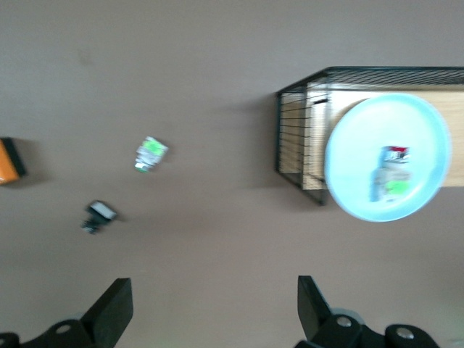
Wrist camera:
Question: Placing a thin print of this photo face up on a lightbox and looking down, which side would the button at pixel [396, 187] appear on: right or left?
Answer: right

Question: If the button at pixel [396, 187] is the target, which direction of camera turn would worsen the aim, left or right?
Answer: left

